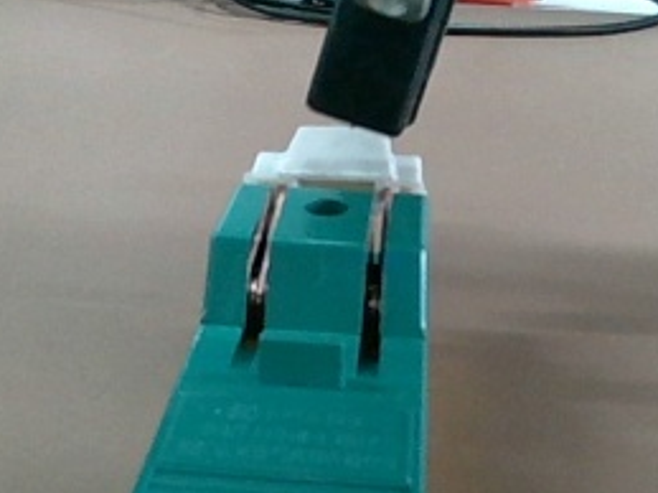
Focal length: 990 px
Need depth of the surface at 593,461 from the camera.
I'd estimate 205mm.
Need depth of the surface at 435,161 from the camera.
I'd estimate 365mm.
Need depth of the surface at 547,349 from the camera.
I'd estimate 246mm.
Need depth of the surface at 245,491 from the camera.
I'd estimate 146mm.
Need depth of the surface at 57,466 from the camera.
I'd estimate 201mm.
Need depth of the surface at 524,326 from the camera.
I'd estimate 255mm.
